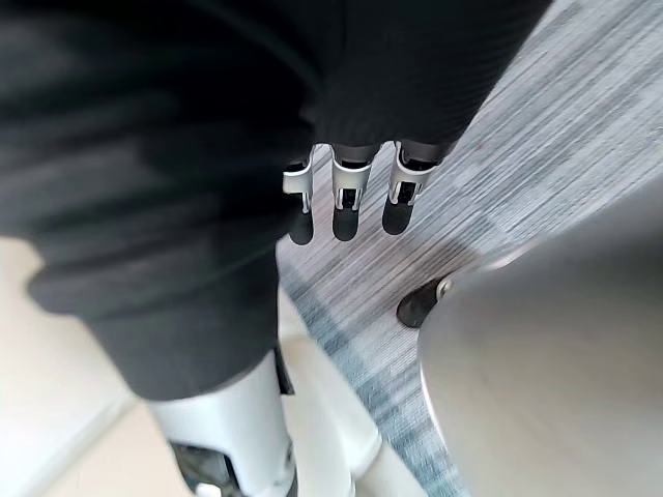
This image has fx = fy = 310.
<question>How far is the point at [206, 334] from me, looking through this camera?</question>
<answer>about 6.1 centimetres</answer>
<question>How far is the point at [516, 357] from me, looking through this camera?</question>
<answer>about 12.3 centimetres</answer>
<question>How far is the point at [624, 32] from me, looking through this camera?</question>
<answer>about 49.4 centimetres</answer>
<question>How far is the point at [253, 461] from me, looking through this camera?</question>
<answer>about 7.8 centimetres</answer>
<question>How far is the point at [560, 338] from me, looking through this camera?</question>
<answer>about 11.2 centimetres</answer>
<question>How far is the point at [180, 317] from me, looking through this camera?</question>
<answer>about 5.8 centimetres</answer>
